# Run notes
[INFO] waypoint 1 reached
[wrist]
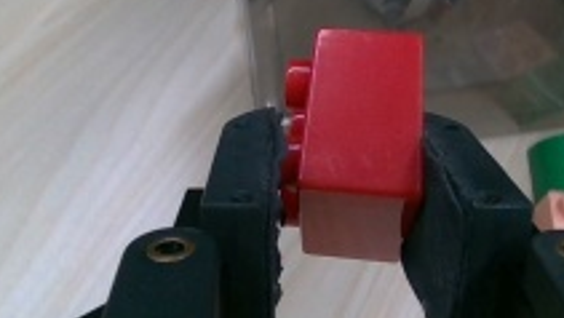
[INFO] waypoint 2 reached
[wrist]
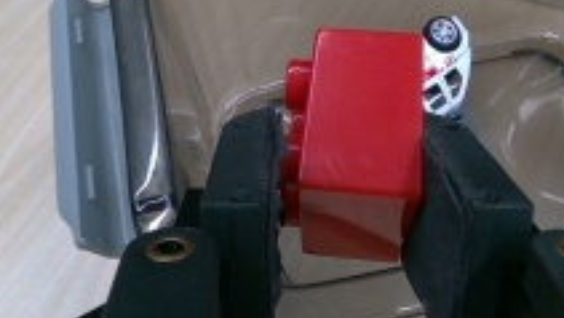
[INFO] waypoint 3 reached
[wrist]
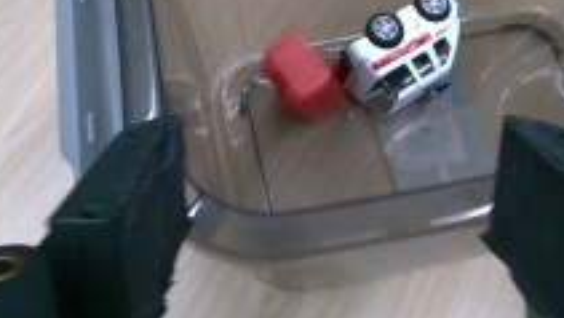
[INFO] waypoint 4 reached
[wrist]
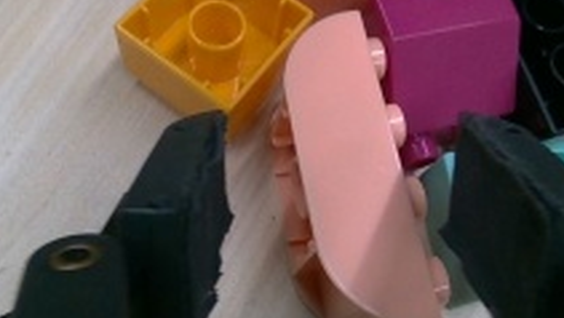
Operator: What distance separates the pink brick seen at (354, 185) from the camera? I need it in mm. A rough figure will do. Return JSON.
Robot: {"answer_mm": 109}
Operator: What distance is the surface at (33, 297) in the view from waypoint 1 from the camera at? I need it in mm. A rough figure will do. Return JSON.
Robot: {"answer_mm": 228}
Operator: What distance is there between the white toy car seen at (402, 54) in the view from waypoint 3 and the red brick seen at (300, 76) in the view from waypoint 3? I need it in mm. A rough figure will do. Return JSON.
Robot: {"answer_mm": 48}
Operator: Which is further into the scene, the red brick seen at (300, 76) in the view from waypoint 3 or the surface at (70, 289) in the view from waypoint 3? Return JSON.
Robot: {"answer": "red brick seen at (300, 76) in the view from waypoint 3"}
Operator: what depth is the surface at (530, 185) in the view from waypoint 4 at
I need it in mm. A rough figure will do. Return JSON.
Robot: {"answer_mm": 76}
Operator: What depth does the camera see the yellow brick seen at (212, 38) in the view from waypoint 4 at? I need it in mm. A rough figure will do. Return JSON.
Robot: {"answer_mm": 136}
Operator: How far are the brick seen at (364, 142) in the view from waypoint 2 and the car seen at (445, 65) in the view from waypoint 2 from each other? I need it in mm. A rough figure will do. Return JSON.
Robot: {"answer_mm": 171}
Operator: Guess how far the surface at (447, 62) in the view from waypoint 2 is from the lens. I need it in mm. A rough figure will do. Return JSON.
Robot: {"answer_mm": 252}
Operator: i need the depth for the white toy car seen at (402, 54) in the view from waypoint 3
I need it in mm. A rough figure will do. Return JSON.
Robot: {"answer_mm": 257}
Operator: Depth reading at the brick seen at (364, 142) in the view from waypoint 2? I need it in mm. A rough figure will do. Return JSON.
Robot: {"answer_mm": 95}
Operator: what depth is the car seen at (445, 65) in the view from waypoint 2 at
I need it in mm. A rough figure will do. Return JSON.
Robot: {"answer_mm": 251}
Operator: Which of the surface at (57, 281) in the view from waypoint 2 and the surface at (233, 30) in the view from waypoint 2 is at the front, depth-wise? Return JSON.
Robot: {"answer": "surface at (57, 281) in the view from waypoint 2"}
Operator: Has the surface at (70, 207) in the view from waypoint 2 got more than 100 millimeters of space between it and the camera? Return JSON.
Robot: {"answer": true}
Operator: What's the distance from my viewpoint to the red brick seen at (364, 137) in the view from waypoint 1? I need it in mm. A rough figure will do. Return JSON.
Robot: {"answer_mm": 95}
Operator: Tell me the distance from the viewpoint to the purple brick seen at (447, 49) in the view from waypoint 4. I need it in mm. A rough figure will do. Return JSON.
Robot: {"answer_mm": 125}
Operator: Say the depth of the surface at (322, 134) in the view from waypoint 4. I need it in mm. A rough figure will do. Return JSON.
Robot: {"answer_mm": 112}
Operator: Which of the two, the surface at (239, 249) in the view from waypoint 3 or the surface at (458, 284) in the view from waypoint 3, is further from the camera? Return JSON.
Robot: {"answer": "surface at (458, 284) in the view from waypoint 3"}
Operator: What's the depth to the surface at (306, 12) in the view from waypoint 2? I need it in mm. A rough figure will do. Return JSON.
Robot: {"answer_mm": 320}
